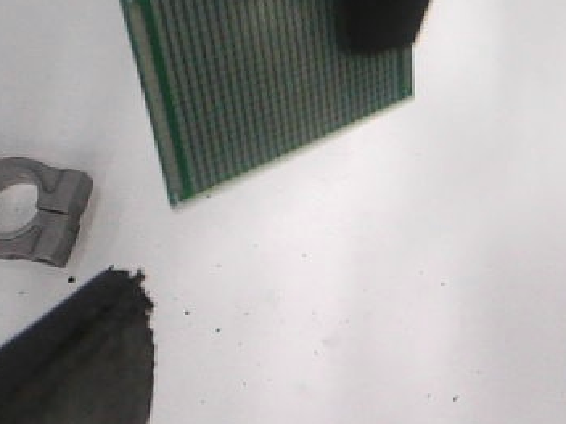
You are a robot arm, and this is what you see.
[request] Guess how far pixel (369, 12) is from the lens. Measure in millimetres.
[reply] Roughly 179 mm.
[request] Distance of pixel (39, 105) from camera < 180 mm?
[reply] No.
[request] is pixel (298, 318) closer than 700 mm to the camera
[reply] Yes.
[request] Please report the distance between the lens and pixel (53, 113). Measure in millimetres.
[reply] Close to 352 mm.
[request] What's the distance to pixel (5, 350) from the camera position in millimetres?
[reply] Roughly 93 mm.
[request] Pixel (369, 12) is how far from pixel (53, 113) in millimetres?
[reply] That's roughly 209 mm.
